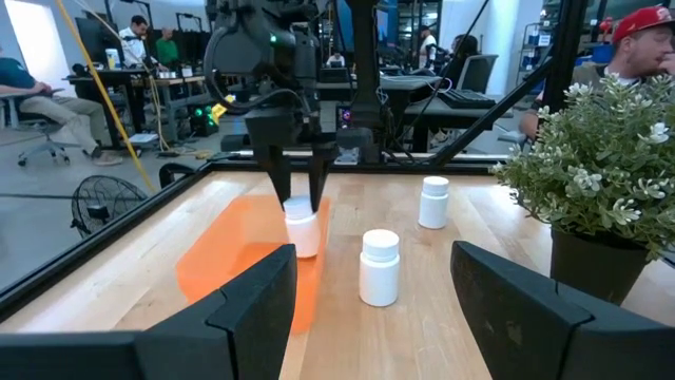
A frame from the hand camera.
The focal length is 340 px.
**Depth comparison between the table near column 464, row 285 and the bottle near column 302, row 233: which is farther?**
bottle

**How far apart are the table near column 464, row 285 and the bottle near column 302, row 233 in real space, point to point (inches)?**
12.4

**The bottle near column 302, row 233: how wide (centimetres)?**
3.7

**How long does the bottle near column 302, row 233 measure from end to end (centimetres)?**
7.3

